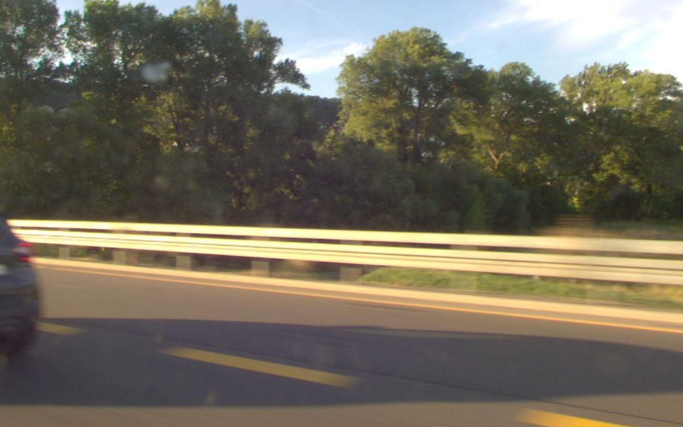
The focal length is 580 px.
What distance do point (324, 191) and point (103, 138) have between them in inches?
1003

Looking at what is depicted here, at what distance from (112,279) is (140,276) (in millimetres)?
550

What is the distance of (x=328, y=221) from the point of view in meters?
70.7

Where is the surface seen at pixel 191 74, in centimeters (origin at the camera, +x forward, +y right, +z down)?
(6859, -1823, -1611)

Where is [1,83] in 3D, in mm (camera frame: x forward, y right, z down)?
(59527, -36618, -13398)

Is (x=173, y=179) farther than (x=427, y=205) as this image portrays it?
No

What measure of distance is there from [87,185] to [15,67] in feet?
48.8

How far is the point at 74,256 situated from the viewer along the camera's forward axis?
1579cm

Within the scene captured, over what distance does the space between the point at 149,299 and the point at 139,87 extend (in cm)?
5884

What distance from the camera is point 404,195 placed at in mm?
70952

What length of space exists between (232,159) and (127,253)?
5487 centimetres

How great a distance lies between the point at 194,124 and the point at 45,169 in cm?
2299

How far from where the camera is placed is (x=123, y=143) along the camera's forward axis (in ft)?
189

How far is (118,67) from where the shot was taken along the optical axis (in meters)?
65.2

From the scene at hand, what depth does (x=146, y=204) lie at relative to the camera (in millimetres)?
58765

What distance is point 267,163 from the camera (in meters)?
68.0

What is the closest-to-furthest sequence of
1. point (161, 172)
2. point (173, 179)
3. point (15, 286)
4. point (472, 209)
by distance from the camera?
point (15, 286), point (173, 179), point (161, 172), point (472, 209)

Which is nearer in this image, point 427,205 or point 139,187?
point 139,187

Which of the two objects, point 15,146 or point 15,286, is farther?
point 15,146

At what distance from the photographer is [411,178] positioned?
79.2 metres

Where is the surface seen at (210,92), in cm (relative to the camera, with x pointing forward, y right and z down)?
(6480, -1505, -1324)

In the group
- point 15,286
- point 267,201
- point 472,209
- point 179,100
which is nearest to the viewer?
point 15,286

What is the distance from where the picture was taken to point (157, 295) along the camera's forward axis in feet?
29.8
